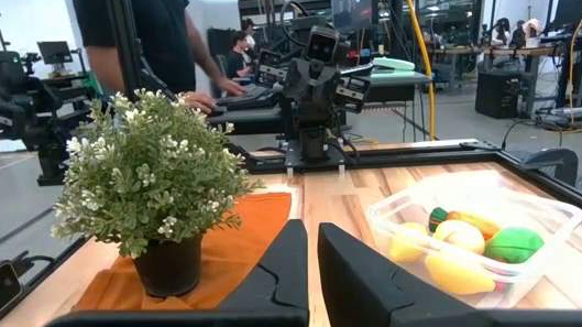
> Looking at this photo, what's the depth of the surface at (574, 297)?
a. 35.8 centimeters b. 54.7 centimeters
a. 35.8 centimeters
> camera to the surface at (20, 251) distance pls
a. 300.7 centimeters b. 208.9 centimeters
b. 208.9 centimeters
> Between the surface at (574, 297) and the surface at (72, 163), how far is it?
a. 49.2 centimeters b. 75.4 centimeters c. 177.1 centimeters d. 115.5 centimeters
a. 49.2 centimeters
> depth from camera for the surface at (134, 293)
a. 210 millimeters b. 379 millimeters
b. 379 millimeters
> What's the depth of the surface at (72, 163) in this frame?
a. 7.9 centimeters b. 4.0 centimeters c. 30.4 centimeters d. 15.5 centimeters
c. 30.4 centimeters
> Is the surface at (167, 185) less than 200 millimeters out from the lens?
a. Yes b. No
b. No
